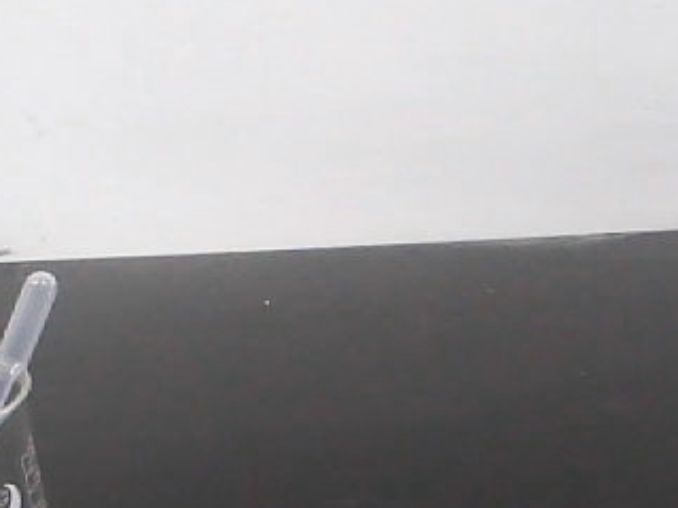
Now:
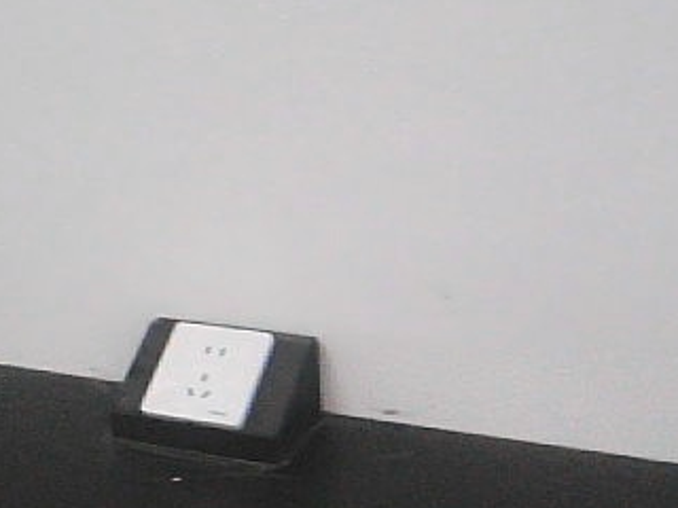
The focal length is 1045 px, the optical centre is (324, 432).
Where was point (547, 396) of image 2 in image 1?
[147, 207]
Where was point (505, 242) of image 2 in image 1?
[78, 54]
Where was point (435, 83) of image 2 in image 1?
out of view
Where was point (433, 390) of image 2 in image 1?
[39, 221]
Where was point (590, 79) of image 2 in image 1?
out of view
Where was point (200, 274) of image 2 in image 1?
out of view
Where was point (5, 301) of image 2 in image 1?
out of view
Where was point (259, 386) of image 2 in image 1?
out of view
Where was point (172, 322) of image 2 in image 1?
out of view
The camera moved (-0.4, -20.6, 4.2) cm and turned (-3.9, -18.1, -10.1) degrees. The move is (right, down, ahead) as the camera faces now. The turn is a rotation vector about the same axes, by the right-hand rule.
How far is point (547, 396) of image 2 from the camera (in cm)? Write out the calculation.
Same point in image 1: (147, 207)
Lens distortion: small
With the camera's turn undone = (147, 207) rotated by (3.9, 18.1, 10.1) degrees = (528, 132)
Parallax in y = 132 - 396 = -264 px
Pixels from centre = 132 - 432 = -300 px
Depth = (focal length × move down - pixels from centre × move ahead) / parallax = (1045 × (-20.6) - (-300) × 4.2) / (-264) = (-21527 - (-1260)) / (-264) = -20267 / (-264) = 76.8 cm
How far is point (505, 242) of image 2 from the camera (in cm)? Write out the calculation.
Same point in image 1: (78, 54)
Lens distortion: small
With the camera's turn undone = (78, 54) rotated by (3.9, 18.1, 10.1) degrees = (486, -32)
Parallax in y = -32 - 242 = -274 px
Pixels from centre = -32 - 432 = -464 px
Depth = (focal length × move down - pixels from centre × move ahead) / parallax = (1045 × (-20.6) - (-464) × 4.2) / (-274) = (-21527 - (-1948.8)) / (-274) = -19578.2 / (-274) = 71.5 cm
